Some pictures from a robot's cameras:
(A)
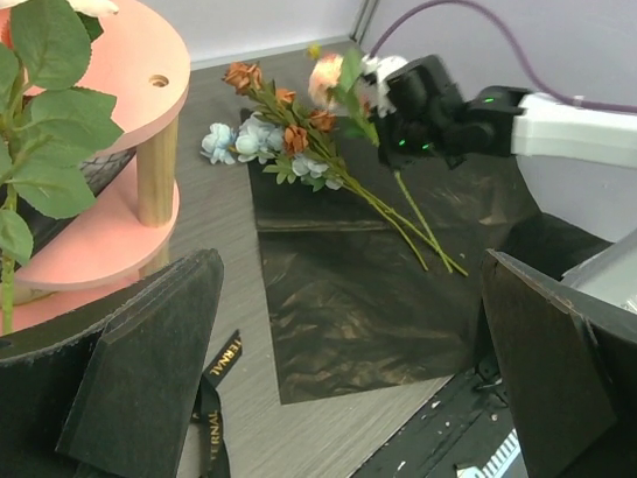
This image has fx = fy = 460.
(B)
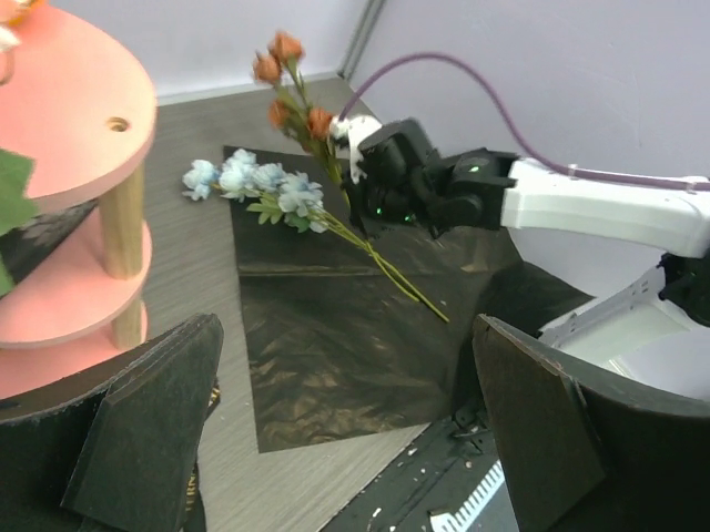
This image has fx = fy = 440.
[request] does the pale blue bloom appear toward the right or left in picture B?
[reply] Left.
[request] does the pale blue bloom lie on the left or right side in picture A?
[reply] Left.
